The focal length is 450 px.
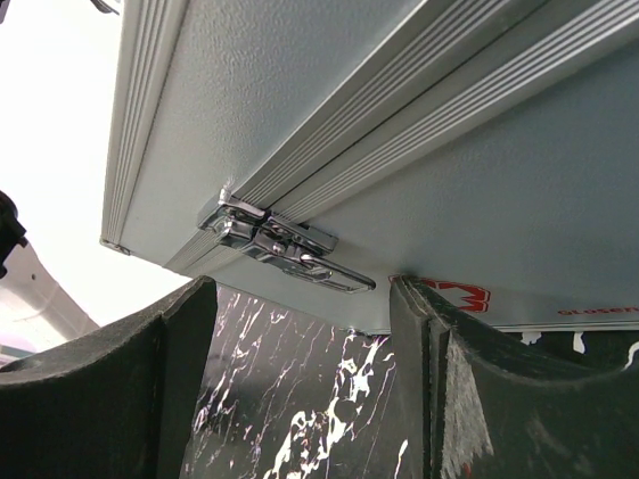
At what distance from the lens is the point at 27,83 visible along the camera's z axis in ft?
2.35

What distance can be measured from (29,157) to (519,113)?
0.87m

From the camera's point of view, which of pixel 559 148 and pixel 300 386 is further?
pixel 300 386

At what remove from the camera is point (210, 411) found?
1.699ft

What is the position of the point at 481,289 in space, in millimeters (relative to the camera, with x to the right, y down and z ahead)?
(53, 16, 147)

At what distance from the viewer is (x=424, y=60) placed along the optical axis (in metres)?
0.07

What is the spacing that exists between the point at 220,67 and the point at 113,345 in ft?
0.18

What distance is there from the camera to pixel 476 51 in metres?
0.06

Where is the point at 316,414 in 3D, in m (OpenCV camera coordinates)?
(-0.002, 0.116, 0.298)

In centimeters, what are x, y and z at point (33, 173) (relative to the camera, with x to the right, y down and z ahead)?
(-49.2, -11.4, 77.0)

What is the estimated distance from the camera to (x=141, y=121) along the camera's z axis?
104mm

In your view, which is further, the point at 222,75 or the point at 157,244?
the point at 157,244

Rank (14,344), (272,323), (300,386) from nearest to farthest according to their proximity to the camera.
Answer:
(300,386) < (272,323) < (14,344)

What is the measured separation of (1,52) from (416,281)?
0.82 m

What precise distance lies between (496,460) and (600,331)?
0.11m

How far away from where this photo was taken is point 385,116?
81 millimetres

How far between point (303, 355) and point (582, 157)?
0.30m

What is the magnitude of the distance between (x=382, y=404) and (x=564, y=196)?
0.18m

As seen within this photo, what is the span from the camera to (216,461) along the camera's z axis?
1.428 feet

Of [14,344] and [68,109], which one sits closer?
[68,109]

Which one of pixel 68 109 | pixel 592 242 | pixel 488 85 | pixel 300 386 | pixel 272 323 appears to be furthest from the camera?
pixel 68 109

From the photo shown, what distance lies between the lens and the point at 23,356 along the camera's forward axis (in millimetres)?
905

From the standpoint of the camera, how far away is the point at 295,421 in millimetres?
321
